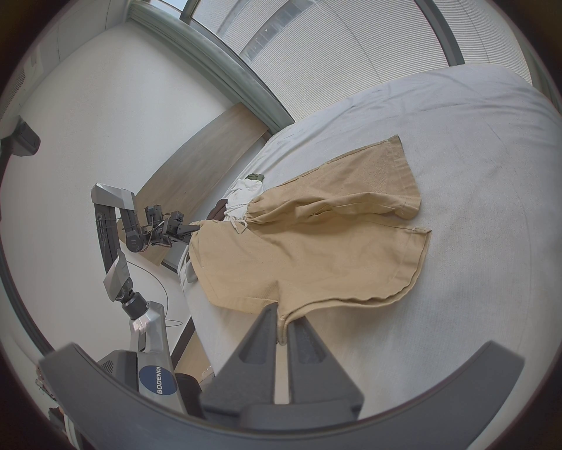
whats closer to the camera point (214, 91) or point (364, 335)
Of point (214, 91) and point (364, 335), the shallower in depth is point (364, 335).
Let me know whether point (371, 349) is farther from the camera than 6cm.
Yes.
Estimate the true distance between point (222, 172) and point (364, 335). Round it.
Going straight from point (222, 172) to point (364, 335) covers 123cm.
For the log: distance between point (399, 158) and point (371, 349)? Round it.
In the real scene, point (399, 158) and point (371, 349) are separated by 31cm, point to point.
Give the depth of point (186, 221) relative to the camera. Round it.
The scene depth at point (186, 221) is 93cm.
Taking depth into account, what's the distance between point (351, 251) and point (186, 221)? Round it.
A string stretched from point (351, 251) to point (186, 221) would measure 104cm.
